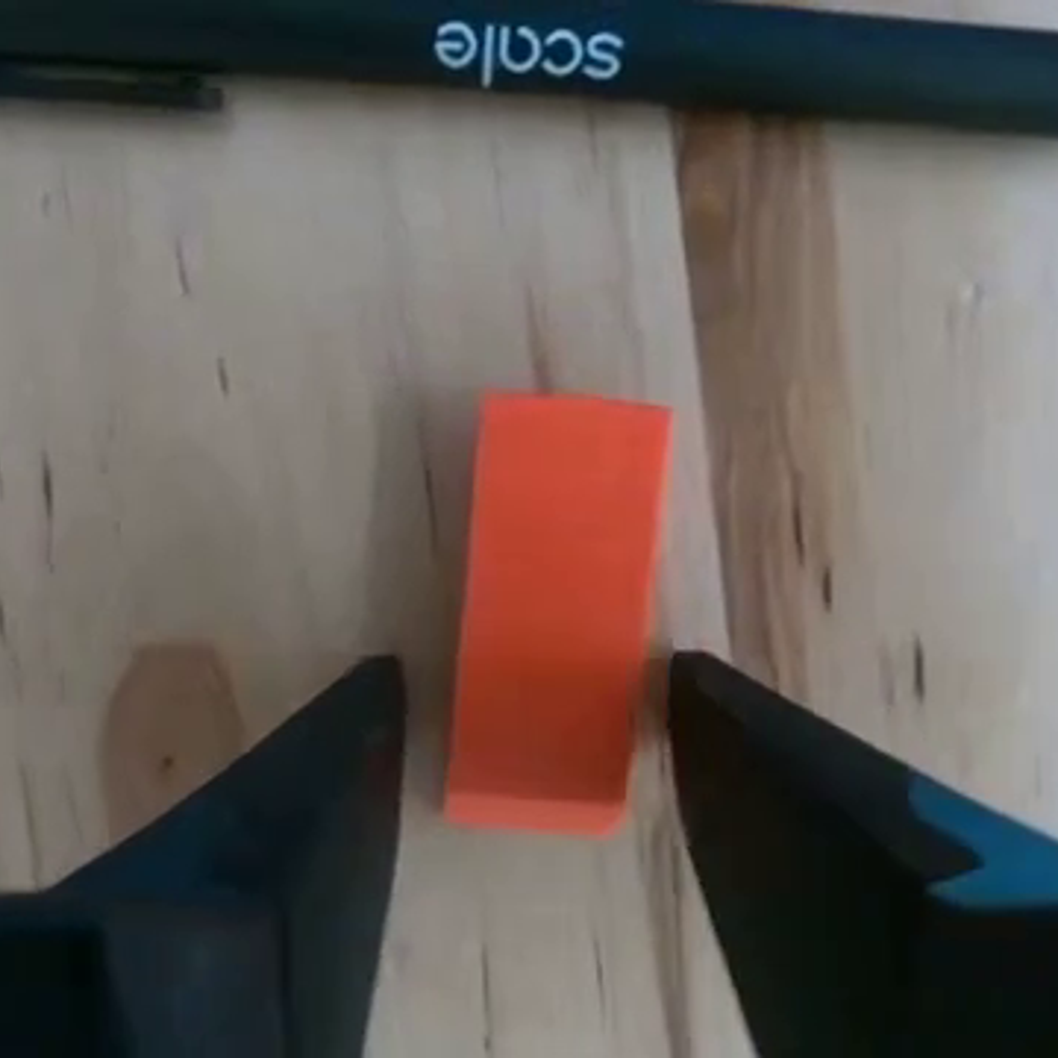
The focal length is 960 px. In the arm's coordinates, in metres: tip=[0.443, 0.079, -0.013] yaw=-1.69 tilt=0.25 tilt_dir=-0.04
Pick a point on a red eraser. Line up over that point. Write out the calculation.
Red eraser: at (559, 612)
Where the gripper would land: (547, 693)
Error right in the picture ≈ 0.001 m
Error up in the picture ≈ 0.012 m
Picture right, in the arm's axes = (cos(yaw), sin(yaw)) = (cos(-1.69), sin(-1.69)) = (-0.119, -0.993)
Picture up, in the arm's axes = (-sin(yaw), cos(yaw)) = (0.993, -0.119)
Move = error right × picture right + error up × picture up = 0.001 × (-0.119, -0.993) + 0.012 × (0.993, -0.119) = (0.012, -0.002) m
New position = tip + move = (0.443, 0.079) + (0.012, -0.002) = (0.455, 0.077) m
Length of the move = √(0.012² + (-0.002)²) = 0.012 m
Lined up to begin with (within 0.02 m)? 0.012 < 0.02, so yes
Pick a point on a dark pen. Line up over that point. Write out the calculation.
Dark pen: at (501, 51)
Where the gripper would land: (547, 693)
Error right in the picture ≈ -0.006 m
Error up in the picture ≈ 0.065 m
Picture right, in the arm's axes = (cos(yaw), sin(yaw)) = (cos(-1.69), sin(-1.69)) = (-0.119, -0.993)
Picture up, in the arm's axes = (-sin(yaw), cos(yaw)) = (0.993, -0.119)
Move = error right × picture right + error up × picture up = -0.006 × (-0.119, -0.993) + 0.065 × (0.993, -0.119) = (0.065, -0.002) m
New position = tip + move = (0.443, 0.079) + (0.065, -0.002) = (0.508, 0.077) m
Length of the move = √(0.065² + (-0.002)²) = 0.065 m
Lined up to begin with (within 0.02 m)? 0.065 ≥ 0.02, so no
